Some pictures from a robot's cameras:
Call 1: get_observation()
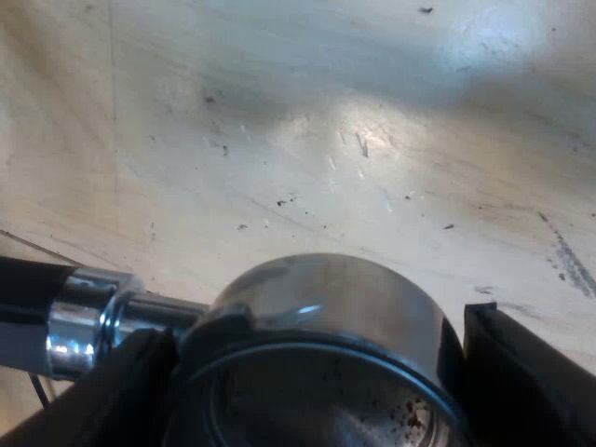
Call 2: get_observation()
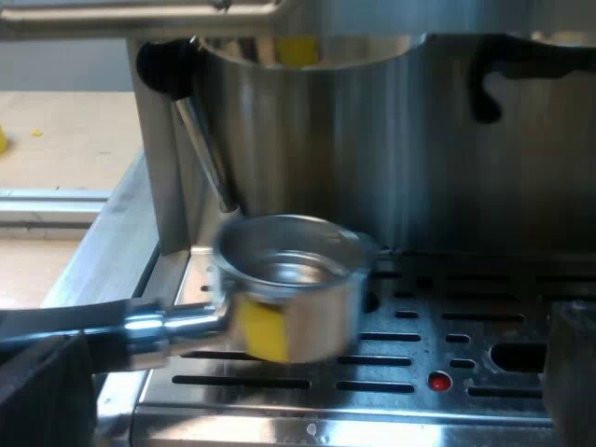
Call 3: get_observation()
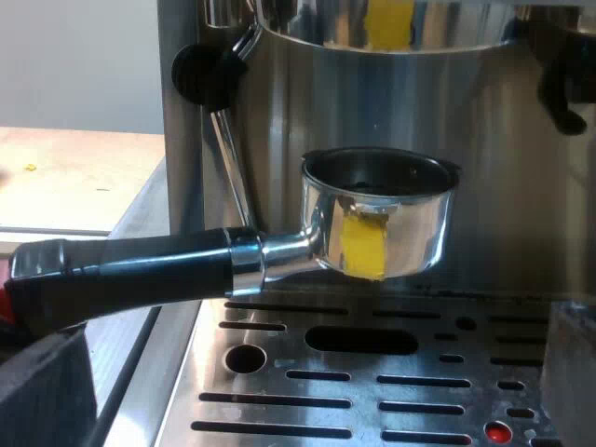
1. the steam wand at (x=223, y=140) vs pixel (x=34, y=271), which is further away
The farther one is the steam wand at (x=223, y=140).
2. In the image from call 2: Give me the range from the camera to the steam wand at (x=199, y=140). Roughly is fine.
The steam wand at (x=199, y=140) sits about 31 cm away.
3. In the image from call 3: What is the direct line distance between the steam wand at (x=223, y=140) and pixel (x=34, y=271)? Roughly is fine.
approx 12 cm
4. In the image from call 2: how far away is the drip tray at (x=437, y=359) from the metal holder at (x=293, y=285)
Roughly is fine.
Best guess: 11 cm.
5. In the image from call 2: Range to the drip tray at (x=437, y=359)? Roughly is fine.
Roughly 28 cm from the viewpoint.
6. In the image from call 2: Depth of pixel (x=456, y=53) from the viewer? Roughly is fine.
28 cm.
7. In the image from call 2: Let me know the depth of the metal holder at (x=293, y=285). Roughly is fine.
Looks like 22 cm.
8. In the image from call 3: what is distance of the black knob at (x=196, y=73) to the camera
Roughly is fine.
Roughly 26 cm from the viewpoint.
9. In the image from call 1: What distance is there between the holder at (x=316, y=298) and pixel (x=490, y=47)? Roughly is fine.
Approximately 15 cm.
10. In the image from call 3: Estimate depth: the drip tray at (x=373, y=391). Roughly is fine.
26 cm, roughly.
